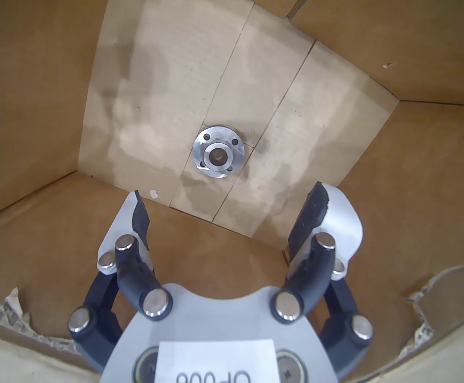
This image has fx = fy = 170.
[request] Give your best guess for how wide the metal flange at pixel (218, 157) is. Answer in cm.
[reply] 5.4 centimetres.
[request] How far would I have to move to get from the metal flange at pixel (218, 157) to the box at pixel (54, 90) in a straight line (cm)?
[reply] 14.3 centimetres.
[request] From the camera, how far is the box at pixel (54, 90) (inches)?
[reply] 4.9 inches.
